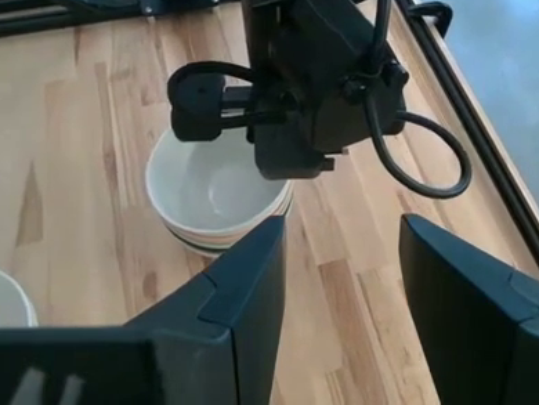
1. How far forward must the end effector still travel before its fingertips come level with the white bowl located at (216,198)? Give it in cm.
38.0
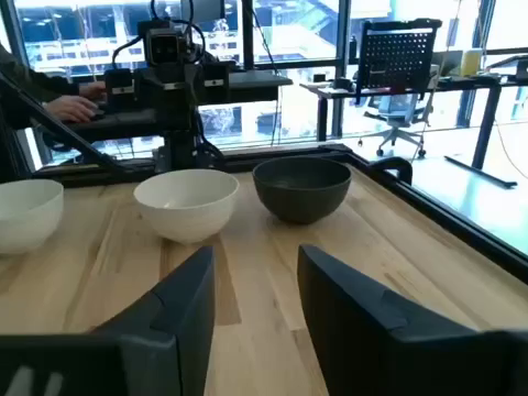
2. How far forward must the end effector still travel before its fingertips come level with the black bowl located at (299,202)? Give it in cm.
37.4
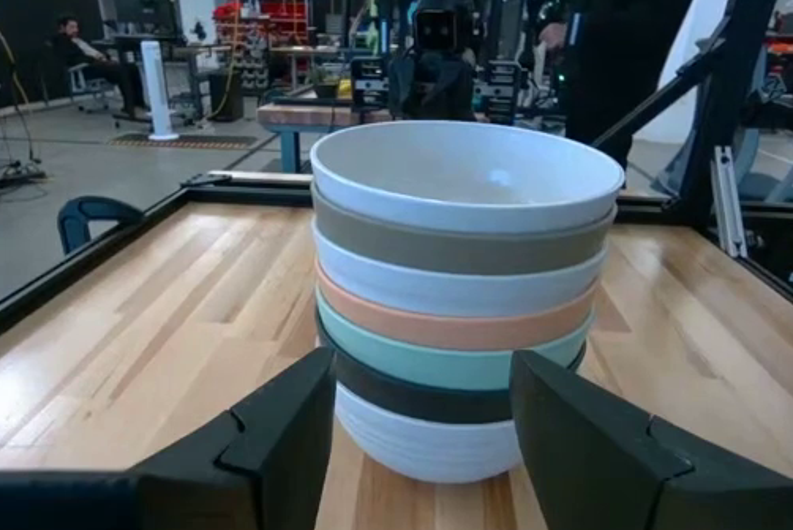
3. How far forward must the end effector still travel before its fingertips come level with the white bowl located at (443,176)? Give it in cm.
23.0
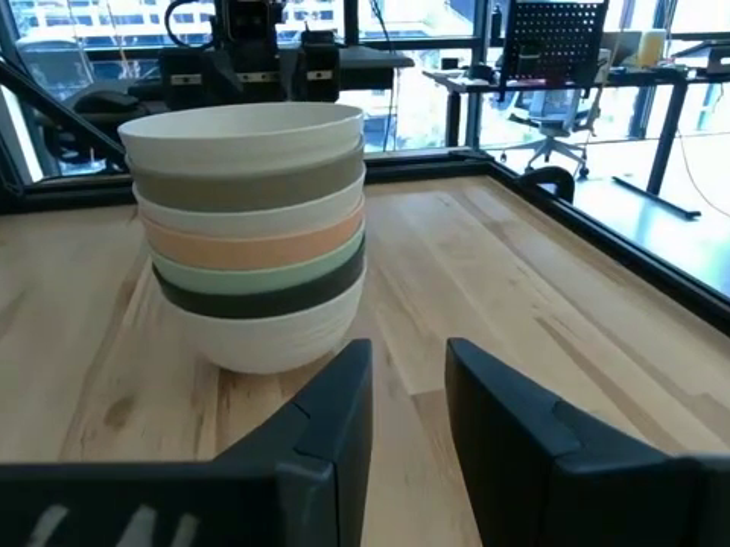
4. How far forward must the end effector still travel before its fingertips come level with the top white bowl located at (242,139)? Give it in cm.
16.2
